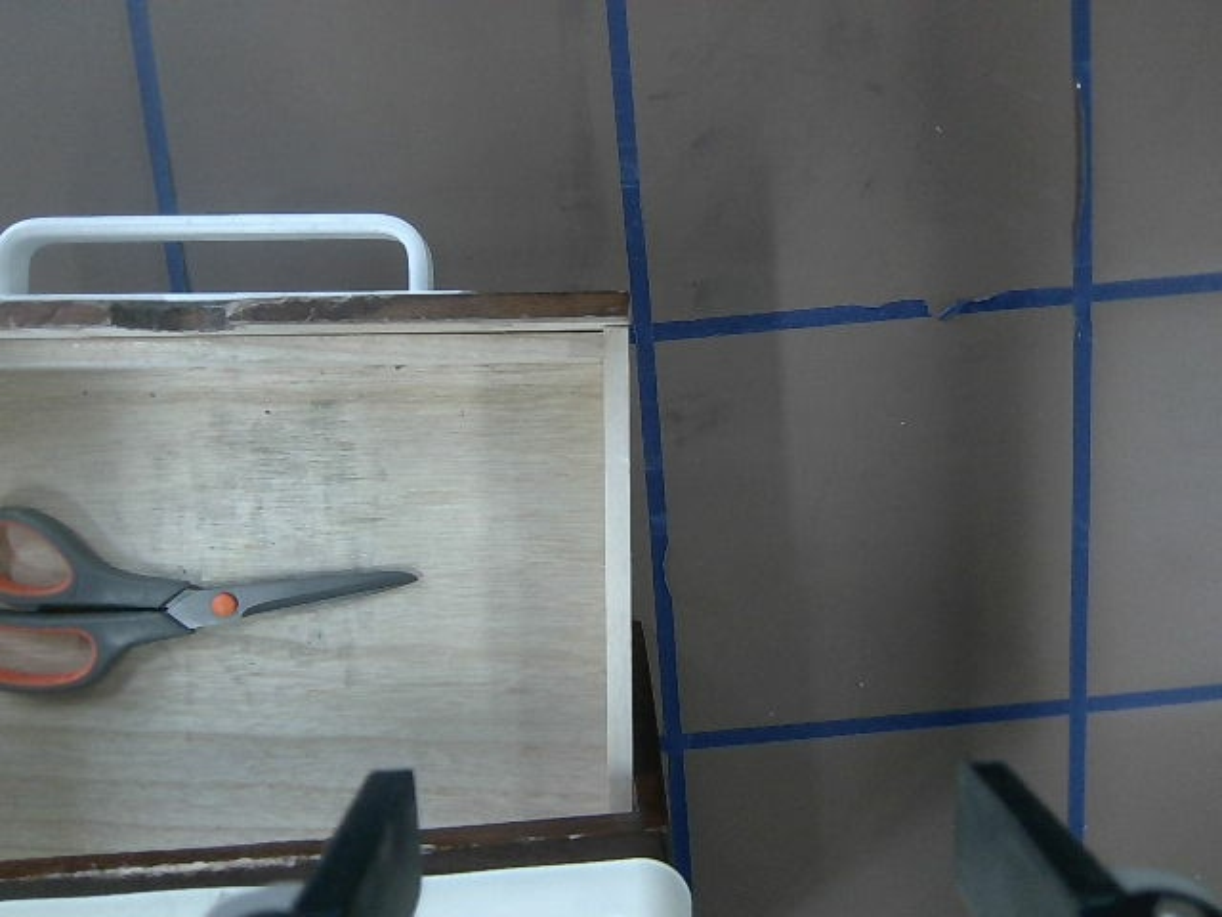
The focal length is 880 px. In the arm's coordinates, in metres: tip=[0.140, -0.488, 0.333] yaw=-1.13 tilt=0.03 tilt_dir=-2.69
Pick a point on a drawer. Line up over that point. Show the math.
Drawer: at (478, 499)
Where the gripper would land: (638, 492)
Gap right in the image ≈ -0.070 m
Gap up in the image ≈ 0.016 m
Image right, in the arm's axes = (cos(yaw), sin(yaw)) = (cos(-1.13), sin(-1.13)) = (0.427, -0.904)
Image up, in the arm's axes = (-sin(yaw), cos(yaw)) = (0.904, 0.427)
Move = gap right × image right + gap up × image up = -0.070 × (0.427, -0.904) + 0.016 × (0.904, 0.427) = (-0.015, 0.070) m
Goal = tip + move = (0.140, -0.488) + (-0.015, 0.070) = (0.125, -0.418) m
Length of the move = √((-0.015)² + 0.070²) = 0.072 m
Lined up to begin with (within 0.02 m)? 0.072 ≥ 0.02, so no
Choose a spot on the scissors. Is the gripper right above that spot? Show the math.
Scissors: at (191, 608)
Where the gripper would land: (638, 492)
Gap right in the image ≈ -0.188 m
Gap up in the image ≈ -0.026 m
Image right, in the arm's axes = (cos(yaw), sin(yaw)) = (cos(-1.13), sin(-1.13)) = (0.427, -0.904)
Image up, in the arm's axes = (-sin(yaw), cos(yaw)) = (0.904, 0.427)
Move = gap right × image right + gap up × image up = -0.188 × (0.427, -0.904) + (-0.026) × (0.904, 0.427) = (-0.104, 0.159) m
Goal = tip + move = (0.140, -0.488) + (-0.104, 0.159) = (0.036, -0.329) m
Length of the move = √((-0.104)² + 0.159²) = 0.190 m
Lined up (within 0.02 m)? 0.190 ≥ 0.02, so no
